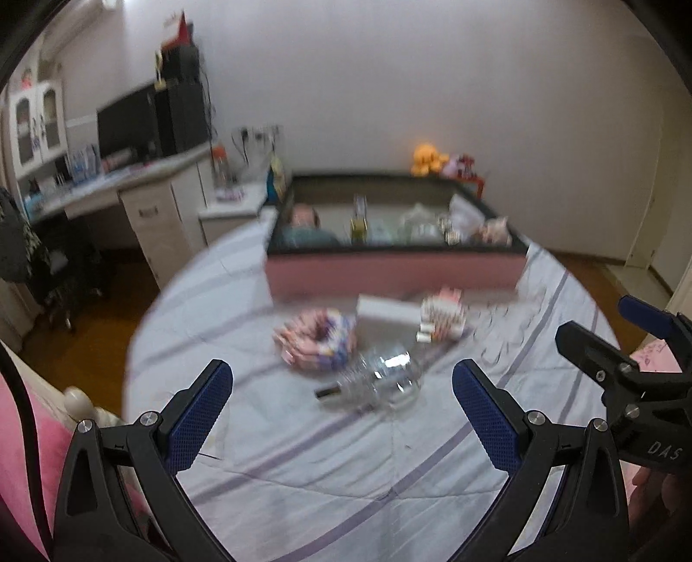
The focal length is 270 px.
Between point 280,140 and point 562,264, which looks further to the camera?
point 562,264

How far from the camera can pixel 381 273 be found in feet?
0.787

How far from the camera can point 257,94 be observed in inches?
41.33

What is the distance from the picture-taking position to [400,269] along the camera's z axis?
239 mm

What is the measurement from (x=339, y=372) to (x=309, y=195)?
1.012 ft

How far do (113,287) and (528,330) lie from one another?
205.3 cm

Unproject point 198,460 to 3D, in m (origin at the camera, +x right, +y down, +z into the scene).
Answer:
(-0.091, 0.114, 0.126)

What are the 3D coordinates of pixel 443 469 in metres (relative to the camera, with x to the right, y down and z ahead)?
(0.064, 0.114, 0.127)

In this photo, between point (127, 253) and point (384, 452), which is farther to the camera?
point (127, 253)

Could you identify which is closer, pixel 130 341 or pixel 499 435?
pixel 499 435

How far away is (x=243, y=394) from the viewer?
0.169 metres

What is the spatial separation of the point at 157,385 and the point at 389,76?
4.730ft

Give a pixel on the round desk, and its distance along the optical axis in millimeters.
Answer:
(302,453), 138 millimeters

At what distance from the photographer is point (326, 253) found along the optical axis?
0.741 ft

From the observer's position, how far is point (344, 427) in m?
0.153

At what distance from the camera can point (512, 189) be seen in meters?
1.346

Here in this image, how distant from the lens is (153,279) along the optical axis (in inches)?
54.87

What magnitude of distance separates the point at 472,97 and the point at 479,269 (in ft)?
4.526
